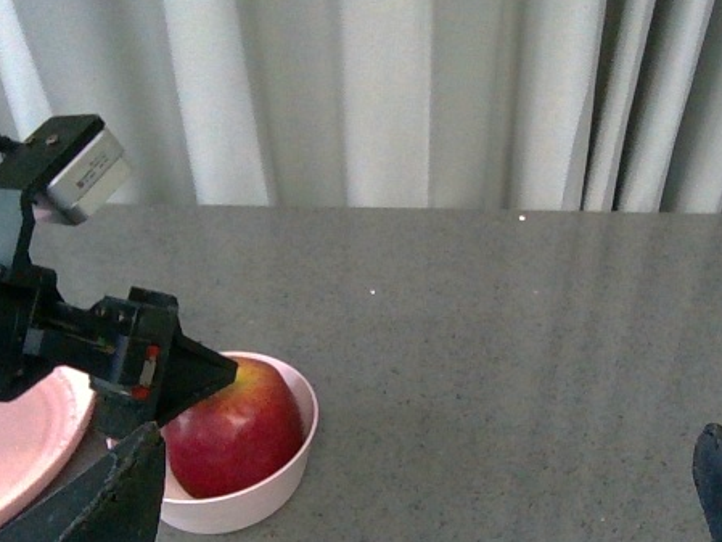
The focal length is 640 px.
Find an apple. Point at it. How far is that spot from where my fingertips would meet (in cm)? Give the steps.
Where the fingertips would meet: at (427, 442), depth ≈ 10.0 cm
Apple: at (238, 435), depth ≈ 34.5 cm
Forward = object depth - fingertip depth = 34.5 - 10.0 = 24.5 cm
Right of the fingertips ≈ -8.2 cm
Down from the fingertips ≈ 5.1 cm
Distance = √(forward² + right² + down²) = √(24.5² + (-8.2)² + 5.1²) = 26.3 cm
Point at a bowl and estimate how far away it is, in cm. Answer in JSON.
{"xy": [232, 512], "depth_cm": 34.8}
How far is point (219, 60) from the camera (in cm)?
65.0
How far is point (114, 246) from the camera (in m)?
0.656
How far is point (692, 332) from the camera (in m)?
0.526
